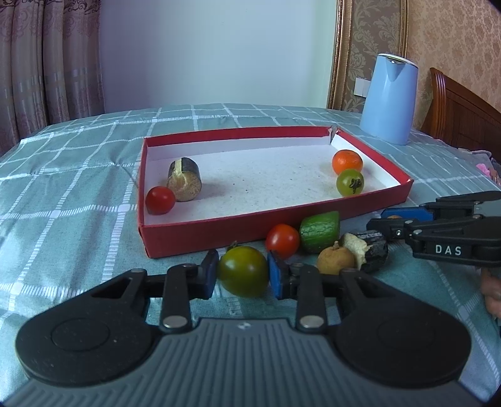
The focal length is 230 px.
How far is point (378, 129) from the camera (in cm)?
51.4
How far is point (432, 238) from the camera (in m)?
0.119
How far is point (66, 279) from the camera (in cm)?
13.3
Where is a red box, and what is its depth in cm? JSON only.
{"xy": [291, 185], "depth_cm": 27.3}
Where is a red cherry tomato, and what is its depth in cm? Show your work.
Pixel: (160, 199)
Opposite edges: (157, 186), (163, 214)
Apparent size = sqrt((163 - 157)**2 + (214 - 186)**2) = 29 px
Physical size ~ 2.7 cm
Distance from the camera = focal length * physical size / apparent size = 230 * 2.7 / 29 = 21.4 cm
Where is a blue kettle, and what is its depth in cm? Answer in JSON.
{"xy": [390, 102], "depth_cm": 46.7}
